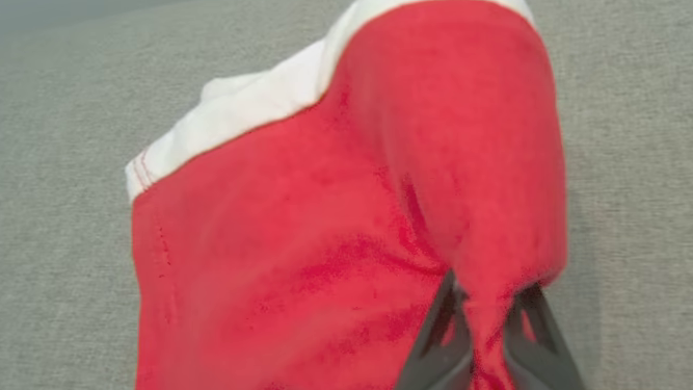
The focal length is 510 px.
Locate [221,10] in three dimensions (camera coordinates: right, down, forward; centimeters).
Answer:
(-7.1, -10.7, 33.3)

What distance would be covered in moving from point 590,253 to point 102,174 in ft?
0.738

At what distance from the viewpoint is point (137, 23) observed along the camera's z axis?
0.358 metres

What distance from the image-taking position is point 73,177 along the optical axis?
0.915ft

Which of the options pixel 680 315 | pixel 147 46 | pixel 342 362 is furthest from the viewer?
pixel 147 46

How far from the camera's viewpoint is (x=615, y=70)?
194mm

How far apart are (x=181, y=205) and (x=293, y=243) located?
50mm

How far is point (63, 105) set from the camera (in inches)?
12.73

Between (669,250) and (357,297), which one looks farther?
(669,250)

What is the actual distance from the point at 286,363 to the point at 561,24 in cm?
19.0

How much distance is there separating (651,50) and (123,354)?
0.783ft

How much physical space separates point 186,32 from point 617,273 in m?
0.276

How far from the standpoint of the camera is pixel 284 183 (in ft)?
0.462

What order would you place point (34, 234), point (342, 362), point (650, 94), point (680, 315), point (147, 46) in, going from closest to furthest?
1. point (342, 362)
2. point (680, 315)
3. point (650, 94)
4. point (34, 234)
5. point (147, 46)

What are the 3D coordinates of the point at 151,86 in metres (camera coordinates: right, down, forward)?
(-0.100, -0.056, 0.302)

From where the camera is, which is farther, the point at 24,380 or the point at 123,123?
the point at 123,123

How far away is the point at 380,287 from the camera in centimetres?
11.8

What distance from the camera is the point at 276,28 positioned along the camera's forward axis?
0.297 meters

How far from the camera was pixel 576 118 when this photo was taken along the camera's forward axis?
188 millimetres

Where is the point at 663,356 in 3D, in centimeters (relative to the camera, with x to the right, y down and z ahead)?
(9.3, 4.8, 13.3)

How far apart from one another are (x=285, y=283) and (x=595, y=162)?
0.119 metres

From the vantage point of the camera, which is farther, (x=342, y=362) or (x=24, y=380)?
(x=24, y=380)

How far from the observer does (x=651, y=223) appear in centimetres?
15.4
